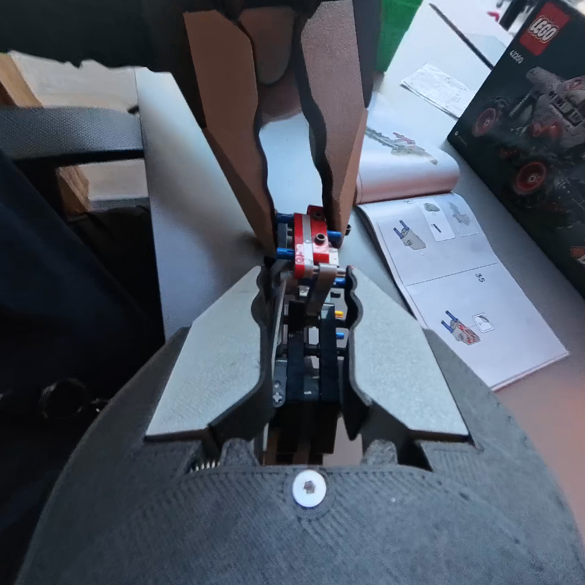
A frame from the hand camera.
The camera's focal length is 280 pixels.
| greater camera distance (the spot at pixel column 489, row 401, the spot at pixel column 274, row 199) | The spot at pixel column 274, row 199. |
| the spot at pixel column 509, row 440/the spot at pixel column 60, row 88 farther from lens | The spot at pixel column 60, row 88. |
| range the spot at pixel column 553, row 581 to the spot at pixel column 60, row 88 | 2.074 meters. |
